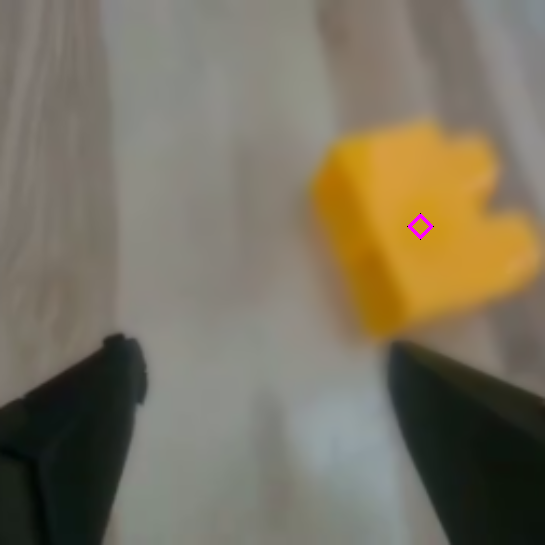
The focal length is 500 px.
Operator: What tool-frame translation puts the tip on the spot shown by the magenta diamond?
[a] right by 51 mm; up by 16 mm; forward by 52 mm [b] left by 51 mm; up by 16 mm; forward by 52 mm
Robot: [a] right by 51 mm; up by 16 mm; forward by 52 mm
